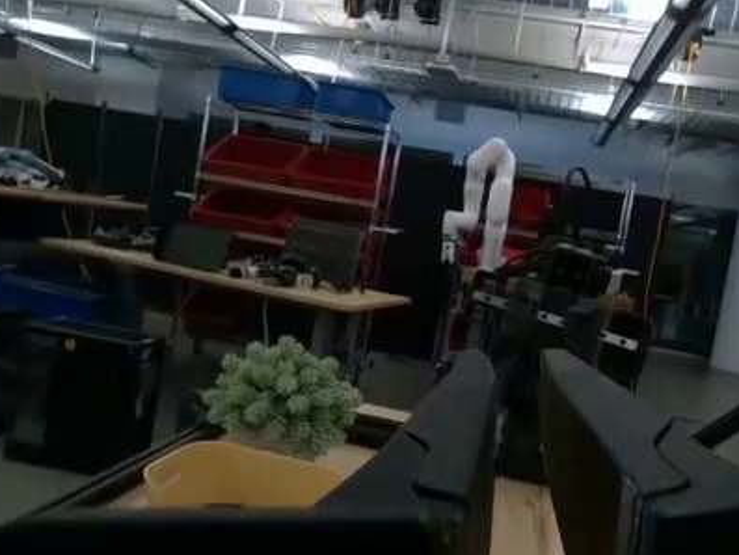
distance the point at (x=192, y=2) and the point at (x=715, y=198)
Give it in m. Tell me briefly.
My estimate is 3.78 m.
Estimate the distance from the camera to the point at (x=589, y=332). Give it in m. Tell me briefly.
0.56 m or so.
Does the point at (x=335, y=334) appear deeper in the image than the point at (x=289, y=220)? True or false?
False
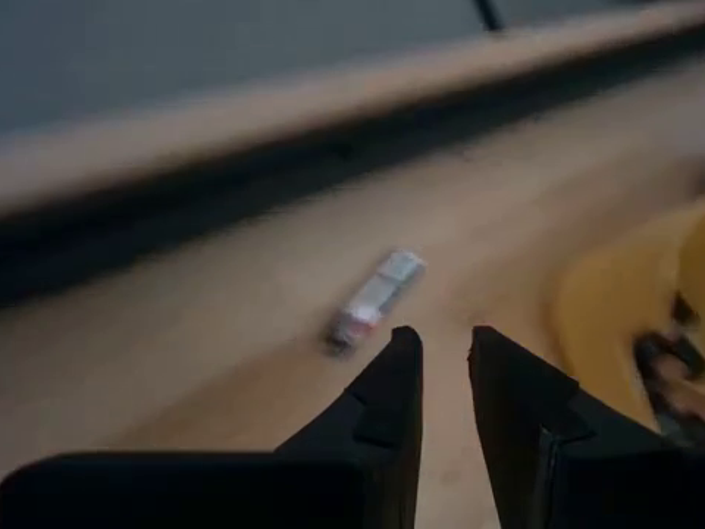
distance the point at (x=97, y=398) and the point at (x=341, y=131)
Give it in m. Tell me briefly.
My estimate is 0.11 m.
Estimate the distance from the camera to the point at (x=8, y=252). Give it in m. Tell me briefly.
0.12 m or so.
Does the point at (x=341, y=131) appear deeper in the image than the point at (x=47, y=96)? True or false?
True
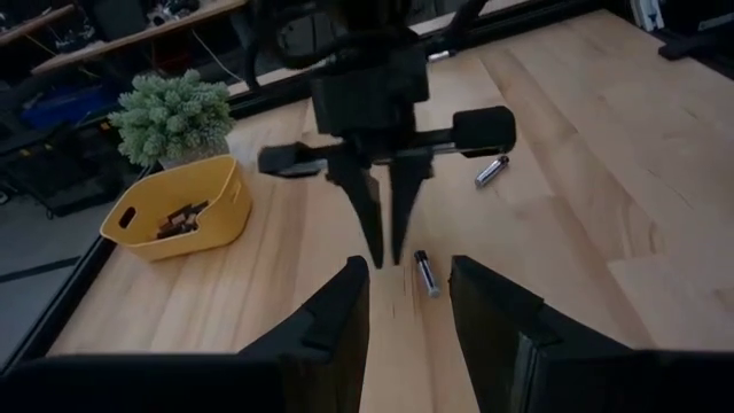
distance the point at (x=356, y=238) and the point at (x=51, y=265)
Give it in m. Tell me briefly.
My estimate is 2.54 m.
Estimate the distance from the camera to the point at (x=359, y=185). Give it in m. Tell me briefly.
0.27 m or so.
Does the point at (x=356, y=238) appear deeper in the image than the point at (x=51, y=265)? True or false?
False
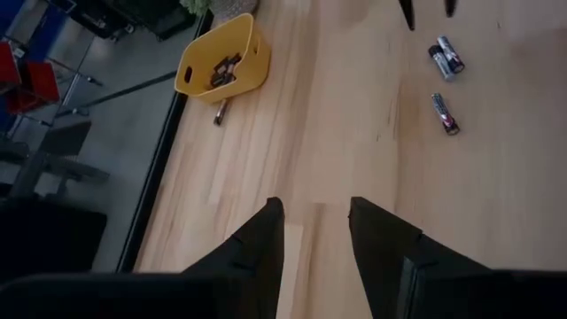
distance the point at (x=259, y=200) and the point at (x=58, y=97)
Give it in m. Tell me briefly.
My estimate is 3.68 m.
Estimate the distance from the camera to the point at (x=259, y=200). Give it in m. Tell me briefly.
0.35 m or so.
Does the point at (x=151, y=15) appear deeper in the image than the point at (x=58, y=97)? True or false?
False
